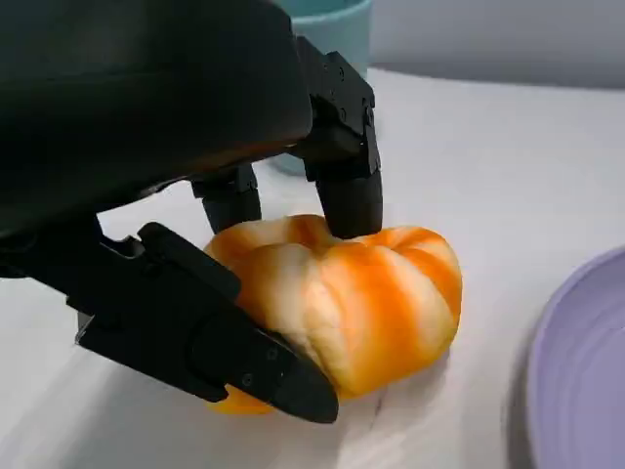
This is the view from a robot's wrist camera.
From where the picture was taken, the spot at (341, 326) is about 4 in away.
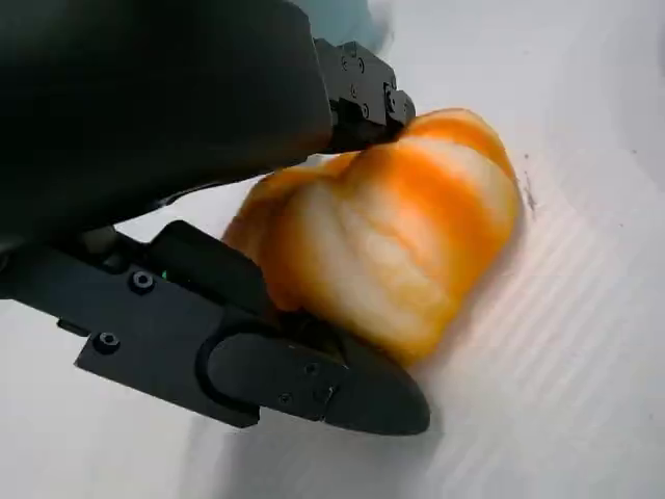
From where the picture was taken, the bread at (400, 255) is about 4 in away.
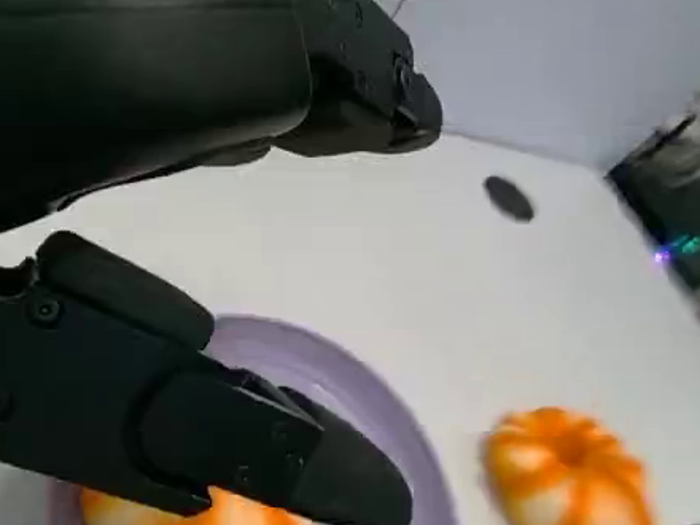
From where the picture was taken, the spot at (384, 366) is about 15 in away.
